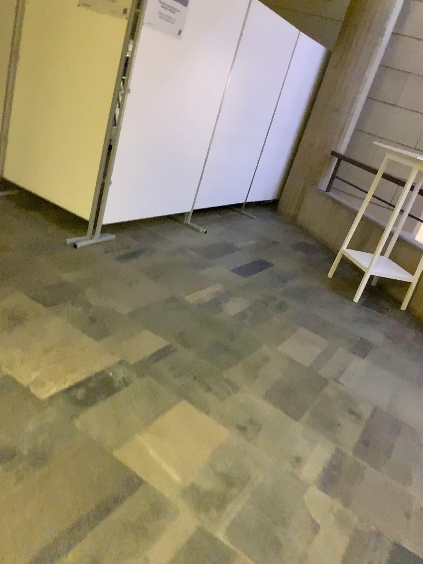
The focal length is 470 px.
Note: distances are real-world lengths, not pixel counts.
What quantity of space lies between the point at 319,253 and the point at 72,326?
3136 mm

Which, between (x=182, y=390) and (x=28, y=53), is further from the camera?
(x=28, y=53)

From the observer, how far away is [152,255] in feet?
11.3

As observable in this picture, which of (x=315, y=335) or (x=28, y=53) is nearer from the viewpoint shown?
(x=315, y=335)

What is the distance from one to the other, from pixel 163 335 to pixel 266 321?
790mm

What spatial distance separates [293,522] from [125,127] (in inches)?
98.0

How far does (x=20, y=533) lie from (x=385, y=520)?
1.26 meters

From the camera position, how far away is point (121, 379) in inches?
80.0

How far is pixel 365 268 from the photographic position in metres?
3.87

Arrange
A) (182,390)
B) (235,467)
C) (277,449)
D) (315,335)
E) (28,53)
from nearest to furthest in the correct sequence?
(235,467)
(277,449)
(182,390)
(315,335)
(28,53)

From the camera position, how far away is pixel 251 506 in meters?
1.60

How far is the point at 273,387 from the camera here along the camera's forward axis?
2303 millimetres

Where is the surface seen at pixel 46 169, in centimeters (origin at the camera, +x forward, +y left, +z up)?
(344, 121, 78)

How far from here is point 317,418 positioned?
2.17m

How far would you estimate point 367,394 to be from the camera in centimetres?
251

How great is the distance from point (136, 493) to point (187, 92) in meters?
2.90

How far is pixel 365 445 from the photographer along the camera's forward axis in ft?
6.88

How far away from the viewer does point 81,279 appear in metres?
2.77

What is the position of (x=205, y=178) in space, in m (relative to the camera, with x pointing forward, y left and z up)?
(4.37, 0.06, 0.91)

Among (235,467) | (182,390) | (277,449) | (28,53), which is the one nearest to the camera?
(235,467)

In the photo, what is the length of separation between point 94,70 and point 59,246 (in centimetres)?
117

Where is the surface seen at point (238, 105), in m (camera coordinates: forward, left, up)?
(4.30, -0.25, 1.56)

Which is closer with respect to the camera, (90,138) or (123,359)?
(123,359)
